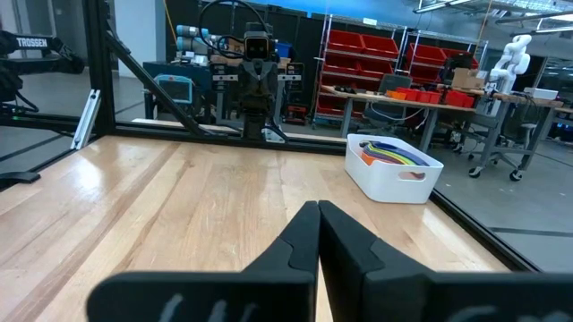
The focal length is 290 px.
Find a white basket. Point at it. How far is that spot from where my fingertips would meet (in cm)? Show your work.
Where the fingertips would meet: pixel (315, 212), depth ≈ 10.9 cm
White basket: pixel (377, 178), depth ≈ 51.9 cm
Ahead = object depth - fingertip depth = 51.9 - 10.9 = 41.0 cm
Right of the fingertips ≈ 15.0 cm
Down from the fingertips ≈ 1.0 cm
Distance = √(ahead² + right² + down²) = √(41.0² + 15.0² + 1.0²) = 43.7 cm
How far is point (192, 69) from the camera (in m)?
2.494
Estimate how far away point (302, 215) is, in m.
0.092
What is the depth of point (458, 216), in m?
0.497
